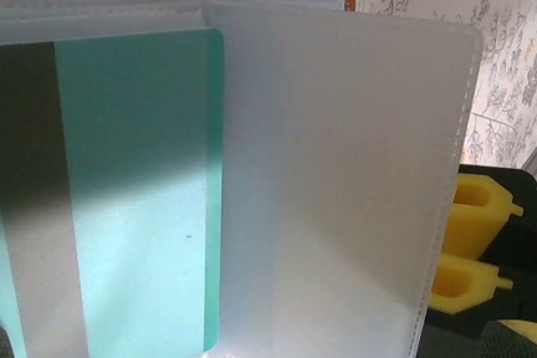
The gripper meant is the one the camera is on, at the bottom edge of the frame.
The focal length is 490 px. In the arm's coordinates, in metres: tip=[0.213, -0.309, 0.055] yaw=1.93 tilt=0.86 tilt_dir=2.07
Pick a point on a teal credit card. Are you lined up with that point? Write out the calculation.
Teal credit card: pixel (118, 229)
Where the gripper would land if lowered vertically: (148, 291)
Gap right in the picture ≈ -0.006 m
Gap up in the picture ≈ 0.018 m
Picture right, in the arm's axes = (cos(yaw), sin(yaw)) = (cos(1.93), sin(1.93)) = (-0.352, 0.936)
Picture up, in the arm's axes = (-sin(yaw), cos(yaw)) = (-0.936, -0.352)
Move = gap right * picture right + gap up * picture up = -0.006 * (-0.352, 0.936) + 0.018 * (-0.936, -0.352) = (-0.015, -0.012) m
New position = tip + move = (0.213, -0.309) + (-0.015, -0.012) = (0.198, -0.321) m
Length of the move = sqrt((-0.015)^2 + (-0.012)^2) = 0.019 m
Lined up (within 0.02 m)? 0.019 < 0.02, so yes
